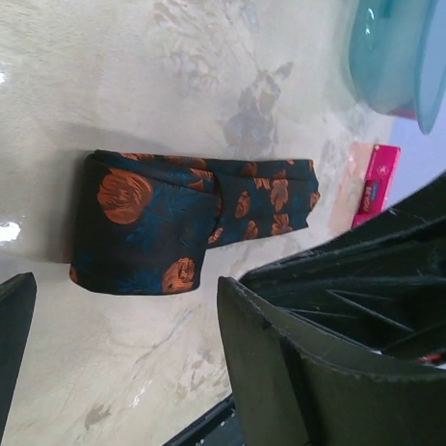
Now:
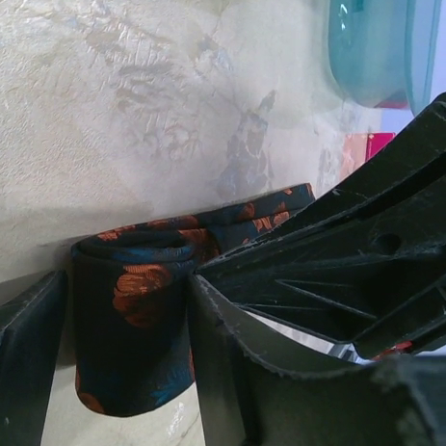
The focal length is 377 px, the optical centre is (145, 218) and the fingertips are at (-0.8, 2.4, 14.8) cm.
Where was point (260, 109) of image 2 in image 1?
[276, 74]
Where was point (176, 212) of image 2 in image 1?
[187, 139]
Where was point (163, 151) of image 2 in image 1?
[184, 74]
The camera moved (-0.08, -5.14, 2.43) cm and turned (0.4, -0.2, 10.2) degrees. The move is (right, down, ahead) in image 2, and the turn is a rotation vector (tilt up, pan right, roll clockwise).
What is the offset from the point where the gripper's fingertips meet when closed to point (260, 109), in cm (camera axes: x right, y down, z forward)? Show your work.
Match in image 1: (276, 74)
Lens distortion: small
With the camera's turn undone = (276, 74) rotated by (-0.4, 0.2, -10.2) degrees = (250, 56)
Shift in y = 56 − 109 = -53 px
Pixels from centre = 56 − 218 = -162 px
Depth = (focal length × move down − pixels from centre × move ahead) / shift = (377 × (-5.14) − (-162) × 2.43) / (-53) = (-1937.78 − (-393.66)) / (-53) = -1544.12 / (-53) = 29.1 cm
Right of the camera = (x − centre x) × depth / focal length = (260 − 145) × 29.1 / 377 = 8.9 cm
Down from the camera = (y − centre y) × depth / focal length = (109 − 218) × 29.1 / 377 = -8.4 cm
From the fingertips = (right, down, depth) − fingertips = (8.9, -8.4, 29.1) − (-0.8, 2.4, 14.8) = (9.7, -10.8, 14.3) cm
Between the fingers? no
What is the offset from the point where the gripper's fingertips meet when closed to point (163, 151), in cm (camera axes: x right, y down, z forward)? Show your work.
Match in image 1: (184, 74)
Lens distortion: small
With the camera's turn undone = (184, 74) rotated by (-0.4, 0.2, -10.2) degrees = (159, 72)
Shift in y = 72 − 151 = -79 px
Pixels from centre = 72 − 218 = -146 px
Depth = (focal length × move down − pixels from centre × move ahead) / shift = (377 × (-5.14) − (-146) × 2.43) / (-79) = (-1937.78 − (-354.78)) / (-79) = -1583 / (-79) = 20.0 cm
Right of the camera = (x − centre x) × depth / focal length = (163 − 145) × 20.0 / 377 = 1.0 cm
Down from the camera = (y − centre y) × depth / focal length = (151 − 218) × 20.0 / 377 = -3.6 cm
From the fingertips = (right, down, depth) − fingertips = (1.0, -3.6, 20.0) − (-0.8, 2.4, 14.8) = (1.8, -6.0, 5.2) cm
Between the fingers? no
